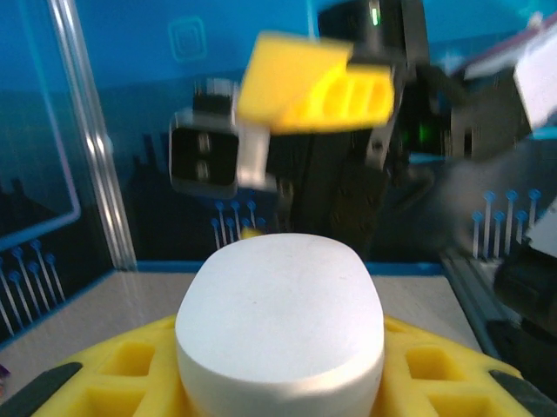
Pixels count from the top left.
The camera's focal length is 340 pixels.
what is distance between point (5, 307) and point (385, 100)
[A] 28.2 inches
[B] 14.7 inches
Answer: A
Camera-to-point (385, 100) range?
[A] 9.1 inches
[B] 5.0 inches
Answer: B
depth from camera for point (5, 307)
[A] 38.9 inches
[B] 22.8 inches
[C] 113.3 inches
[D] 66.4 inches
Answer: B
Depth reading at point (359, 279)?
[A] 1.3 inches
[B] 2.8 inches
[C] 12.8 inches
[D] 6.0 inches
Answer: B
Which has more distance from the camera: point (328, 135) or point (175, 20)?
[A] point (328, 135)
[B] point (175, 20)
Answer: B
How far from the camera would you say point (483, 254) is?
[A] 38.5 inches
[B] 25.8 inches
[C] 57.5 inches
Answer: B
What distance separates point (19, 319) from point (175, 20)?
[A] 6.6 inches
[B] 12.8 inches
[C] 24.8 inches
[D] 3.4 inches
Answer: C
